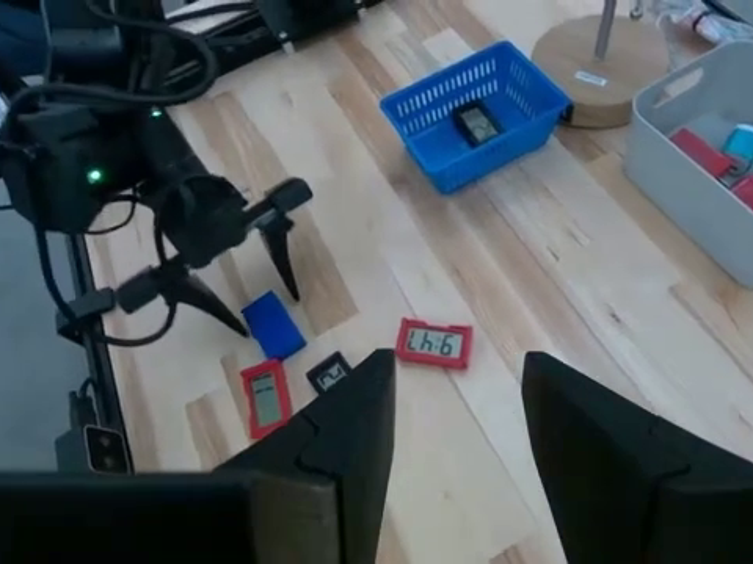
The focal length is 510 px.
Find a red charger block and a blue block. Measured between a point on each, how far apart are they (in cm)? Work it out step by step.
Red charger block: pixel (752, 190), depth ≈ 42.8 cm
Blue block: pixel (267, 318), depth ≈ 46.3 cm
Gap in the image plane ≈ 43.4 cm
Depth gap = 46.3 - 42.8 = 3.5 cm
Straight-line distance = sqrt(gap in the image plane^2 + depth gap^2) = sqrt(43.4^2 + 3.5^2) = 43.5 cm
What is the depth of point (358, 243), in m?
0.505
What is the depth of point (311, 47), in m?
0.661
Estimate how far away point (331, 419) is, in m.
0.072
